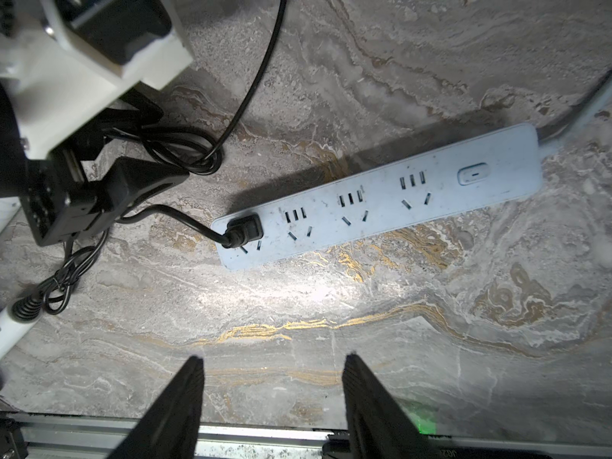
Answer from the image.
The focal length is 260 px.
A robot computes the horizontal offset from the power strip to the black plug in image pixels, with x increasing rightward. Is that offset positive or negative? -> negative
If I put my fingers on the left side of the power strip, from the camera's view, are they between the power strip and the black plug? -> yes
